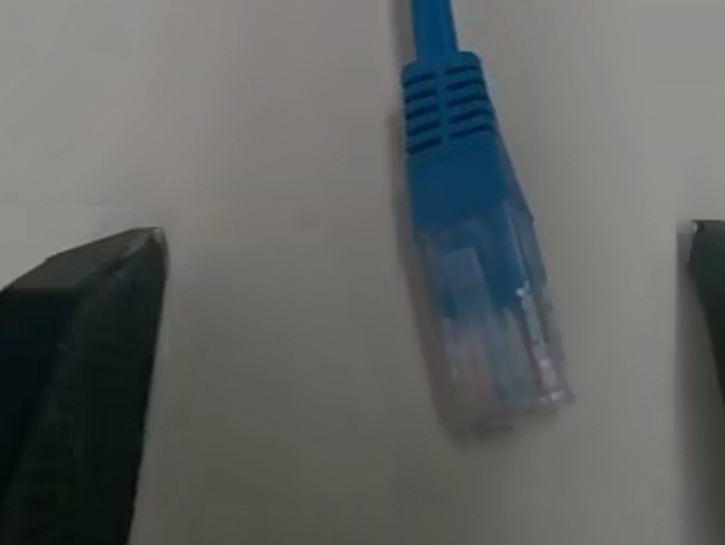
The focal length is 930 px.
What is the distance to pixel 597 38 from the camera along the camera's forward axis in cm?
11.6

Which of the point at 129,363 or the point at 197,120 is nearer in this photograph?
the point at 129,363

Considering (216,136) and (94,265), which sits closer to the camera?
(94,265)

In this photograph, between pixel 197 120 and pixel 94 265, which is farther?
pixel 197 120

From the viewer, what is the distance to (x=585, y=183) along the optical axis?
4.29 inches

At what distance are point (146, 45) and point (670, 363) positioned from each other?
0.076 metres

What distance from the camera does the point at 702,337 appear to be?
10.2cm

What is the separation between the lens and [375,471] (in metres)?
0.098

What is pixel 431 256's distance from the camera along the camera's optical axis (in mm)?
101

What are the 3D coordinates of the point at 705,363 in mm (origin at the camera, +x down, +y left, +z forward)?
(10, -37, 101)

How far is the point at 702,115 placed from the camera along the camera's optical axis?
0.112 m

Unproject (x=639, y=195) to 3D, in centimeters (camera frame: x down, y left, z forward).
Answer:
(-0.9, -3.3, 10.8)

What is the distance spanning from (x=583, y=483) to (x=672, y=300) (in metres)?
0.023

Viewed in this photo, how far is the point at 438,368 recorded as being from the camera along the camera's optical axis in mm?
102

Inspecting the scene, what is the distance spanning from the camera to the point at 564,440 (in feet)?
0.324

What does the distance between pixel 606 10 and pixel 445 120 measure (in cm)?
3.1

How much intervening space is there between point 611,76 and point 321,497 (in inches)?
2.43

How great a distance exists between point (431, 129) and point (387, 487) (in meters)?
0.039

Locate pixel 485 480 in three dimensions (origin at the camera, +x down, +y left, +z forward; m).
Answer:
(0.021, -0.013, 0.098)

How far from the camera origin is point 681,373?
101 millimetres

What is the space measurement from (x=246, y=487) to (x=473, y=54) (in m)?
0.055
